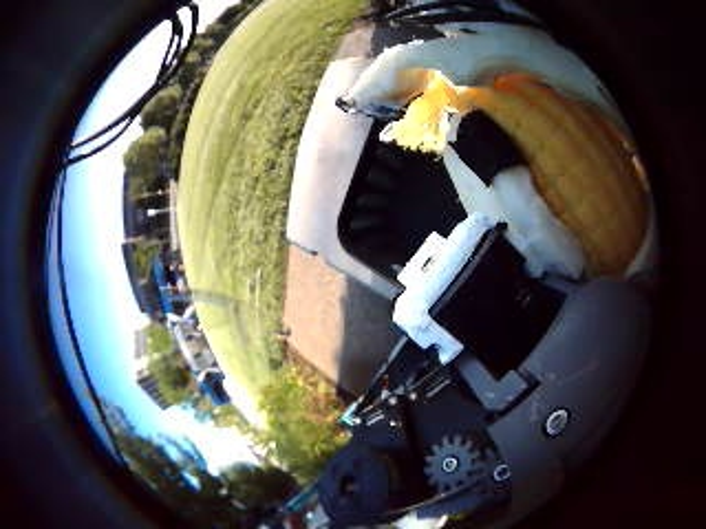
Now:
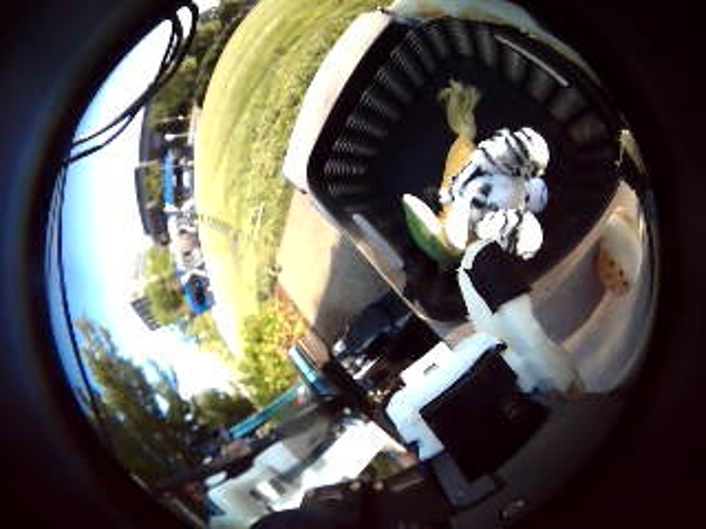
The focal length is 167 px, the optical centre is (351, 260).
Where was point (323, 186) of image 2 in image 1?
[355, 245]
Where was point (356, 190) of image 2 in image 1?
[376, 239]
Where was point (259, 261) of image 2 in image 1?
[264, 327]
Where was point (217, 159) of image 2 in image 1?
[203, 232]
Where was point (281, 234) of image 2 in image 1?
[283, 297]
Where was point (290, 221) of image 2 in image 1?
[290, 282]
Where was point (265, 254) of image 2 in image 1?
[270, 320]
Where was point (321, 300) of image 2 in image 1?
[340, 354]
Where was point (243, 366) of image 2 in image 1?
[272, 438]
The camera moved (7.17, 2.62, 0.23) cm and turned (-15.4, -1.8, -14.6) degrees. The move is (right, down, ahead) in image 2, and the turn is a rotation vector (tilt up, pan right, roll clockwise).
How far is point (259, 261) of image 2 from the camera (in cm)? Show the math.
Match in image 1: (264, 327)
Lens distortion: too large to triangulate
Depth by eye ≈ 220.0 cm
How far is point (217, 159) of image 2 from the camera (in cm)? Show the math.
Match in image 1: (203, 232)
Lens distortion: too large to triangulate
Depth by eye ≈ 251.8 cm
